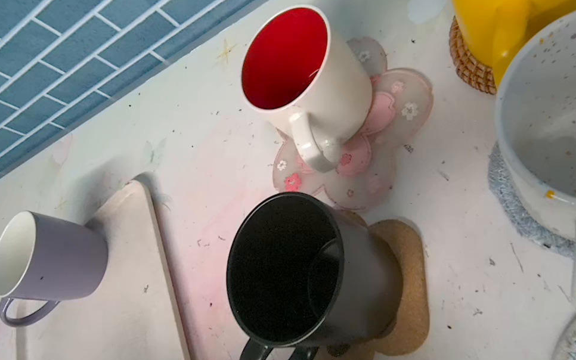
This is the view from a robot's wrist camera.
Distance of the spot at 423,113 from camera < 5.9 inches? Format: JSON -> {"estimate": false}
What's the camera depth reading for the spot at 493,335 (inches)? Format: JSON -> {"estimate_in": 9.9}
For this image, determine the depth of the spot at 13,281. Use inches. Format: JSON -> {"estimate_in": 17.8}
